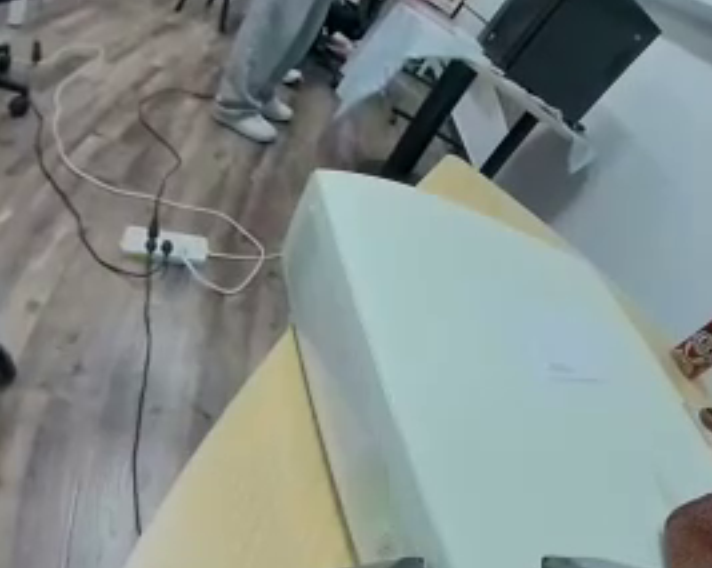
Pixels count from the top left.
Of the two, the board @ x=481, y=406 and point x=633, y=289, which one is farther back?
Point x=633, y=289

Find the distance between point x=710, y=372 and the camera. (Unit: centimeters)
47.2 cm

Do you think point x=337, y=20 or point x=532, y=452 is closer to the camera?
Point x=532, y=452

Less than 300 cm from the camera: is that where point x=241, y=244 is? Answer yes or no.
Yes

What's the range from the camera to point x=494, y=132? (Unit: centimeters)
250.0 cm

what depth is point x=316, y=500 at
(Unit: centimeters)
14.8 cm

